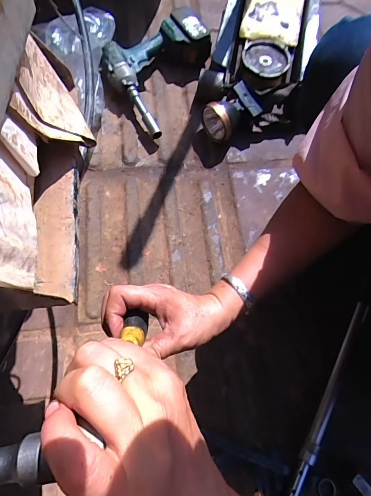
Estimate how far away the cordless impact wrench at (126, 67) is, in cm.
72.0
